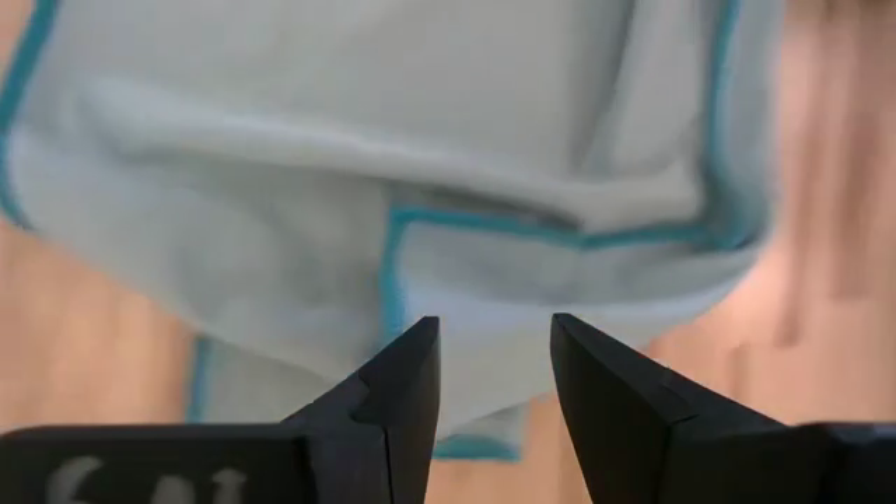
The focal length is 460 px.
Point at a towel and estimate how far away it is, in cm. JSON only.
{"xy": [338, 168], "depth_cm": 17.9}
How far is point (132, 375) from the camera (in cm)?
16.5
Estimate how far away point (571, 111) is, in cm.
20.3
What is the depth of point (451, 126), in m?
0.189
